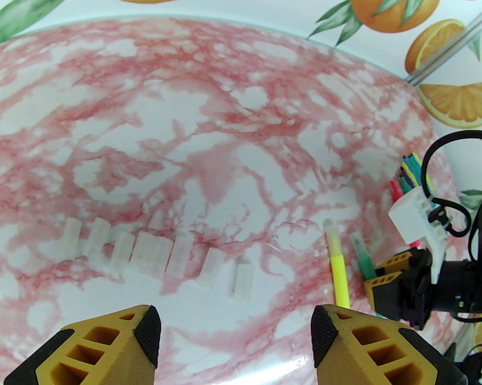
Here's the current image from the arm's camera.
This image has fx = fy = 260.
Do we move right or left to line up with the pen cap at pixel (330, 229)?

Right.

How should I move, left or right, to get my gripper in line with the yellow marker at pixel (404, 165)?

Right.

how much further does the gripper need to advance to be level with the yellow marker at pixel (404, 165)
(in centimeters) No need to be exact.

28 cm.

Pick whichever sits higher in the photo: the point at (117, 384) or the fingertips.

The fingertips.

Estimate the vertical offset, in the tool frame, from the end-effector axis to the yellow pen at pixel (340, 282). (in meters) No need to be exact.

Down by 0.12 m.

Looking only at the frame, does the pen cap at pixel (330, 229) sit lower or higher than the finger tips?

Higher.

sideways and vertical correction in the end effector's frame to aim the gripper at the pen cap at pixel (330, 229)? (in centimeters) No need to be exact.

Right by 12 cm / down by 8 cm.

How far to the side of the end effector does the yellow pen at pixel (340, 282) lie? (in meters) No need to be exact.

Right by 0.13 m.

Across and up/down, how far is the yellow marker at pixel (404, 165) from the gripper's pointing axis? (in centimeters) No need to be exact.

Right by 32 cm / down by 4 cm.

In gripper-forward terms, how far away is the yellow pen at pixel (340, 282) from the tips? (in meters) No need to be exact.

0.11 m.

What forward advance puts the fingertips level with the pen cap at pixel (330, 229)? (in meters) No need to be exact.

0.16 m.

